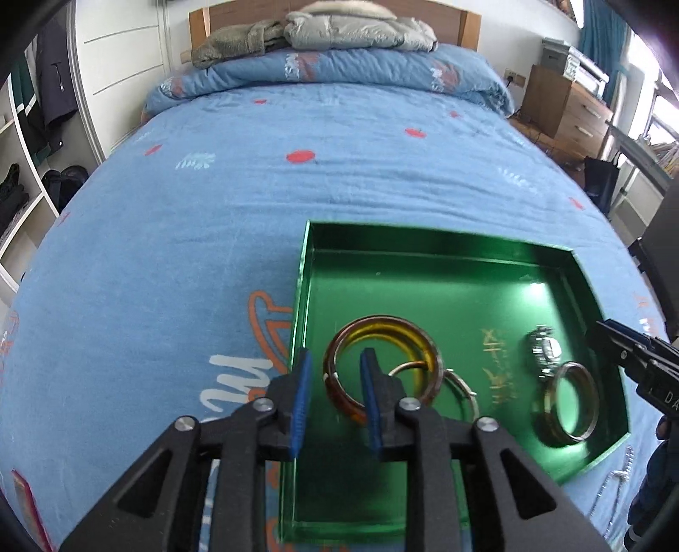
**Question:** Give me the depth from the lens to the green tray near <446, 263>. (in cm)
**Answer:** About 22.4 centimetres

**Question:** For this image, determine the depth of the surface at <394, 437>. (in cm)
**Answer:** About 6.8 centimetres

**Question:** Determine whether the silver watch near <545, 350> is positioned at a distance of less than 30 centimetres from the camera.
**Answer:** Yes

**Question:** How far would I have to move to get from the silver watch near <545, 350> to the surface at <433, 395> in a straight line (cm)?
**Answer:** About 12.2 centimetres

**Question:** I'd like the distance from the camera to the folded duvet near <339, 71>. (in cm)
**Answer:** About 69.5 centimetres

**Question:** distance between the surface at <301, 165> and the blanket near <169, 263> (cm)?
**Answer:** About 21.3 centimetres

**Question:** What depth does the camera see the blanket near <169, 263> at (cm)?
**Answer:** About 22.0 centimetres

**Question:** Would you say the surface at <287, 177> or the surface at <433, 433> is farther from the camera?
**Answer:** The surface at <287, 177>

